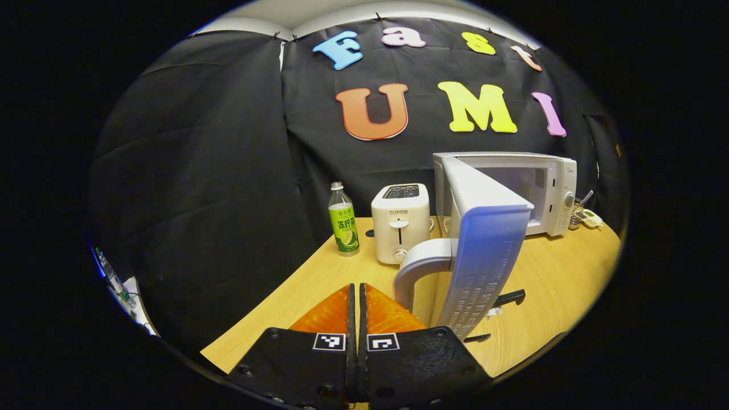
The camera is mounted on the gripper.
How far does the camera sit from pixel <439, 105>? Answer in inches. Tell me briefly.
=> Around 23.2 in.
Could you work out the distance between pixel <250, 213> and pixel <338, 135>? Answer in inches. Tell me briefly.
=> 19.1 in or so.
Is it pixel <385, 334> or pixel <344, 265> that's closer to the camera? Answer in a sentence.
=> That would be pixel <385, 334>.
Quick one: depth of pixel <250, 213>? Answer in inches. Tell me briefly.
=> Roughly 23.3 in.
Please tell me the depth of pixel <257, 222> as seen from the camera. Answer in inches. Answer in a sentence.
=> Its depth is about 24.2 in.
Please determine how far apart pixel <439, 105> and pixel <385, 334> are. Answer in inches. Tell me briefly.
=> Straight line: 32.0 in.
